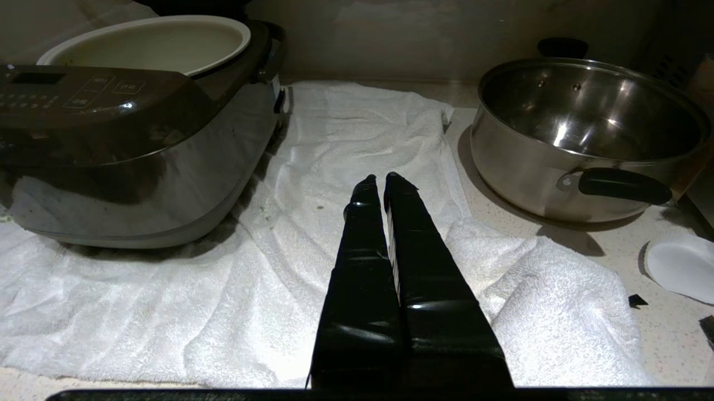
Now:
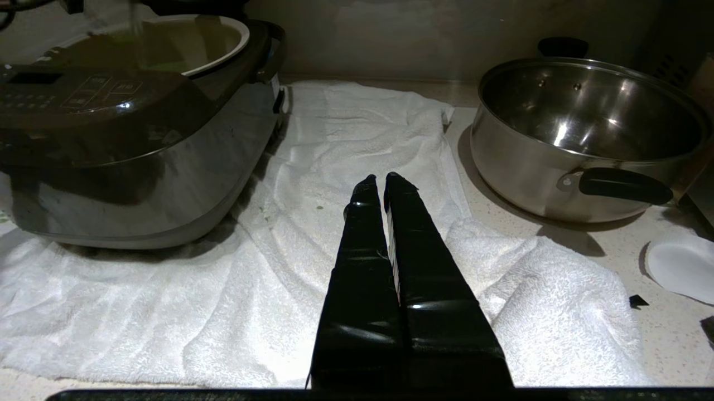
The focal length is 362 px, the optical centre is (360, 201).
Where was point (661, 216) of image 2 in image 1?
[661, 216]
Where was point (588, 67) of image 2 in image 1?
[587, 67]
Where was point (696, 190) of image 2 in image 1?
[695, 190]
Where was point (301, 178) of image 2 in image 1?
[302, 178]
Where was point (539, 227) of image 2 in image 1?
[538, 227]
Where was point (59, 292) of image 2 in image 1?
[60, 291]
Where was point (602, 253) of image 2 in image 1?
[602, 252]
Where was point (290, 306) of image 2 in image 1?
[291, 305]
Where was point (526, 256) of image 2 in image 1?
[526, 256]
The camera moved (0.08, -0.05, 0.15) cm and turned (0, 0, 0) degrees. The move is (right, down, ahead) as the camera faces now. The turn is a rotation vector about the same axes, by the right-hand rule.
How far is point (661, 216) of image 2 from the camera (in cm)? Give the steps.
Match in image 1: (661, 216)
Lens distortion: small
Corrected for the turn = (661, 216) rotated by (0, 0, 0) degrees = (661, 216)
Disparity in x = 661 - 661 = 0 px, too small to triangulate
Estimated depth ≈ 49.0 cm
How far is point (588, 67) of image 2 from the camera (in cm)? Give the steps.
Match in image 1: (587, 67)
Lens distortion: small
Corrected for the turn = (587, 67) rotated by (0, 0, 0) degrees = (587, 67)
Disparity in x = 587 - 588 = -1 px, too small to triangulate
Estimated depth ≈ 52.0 cm
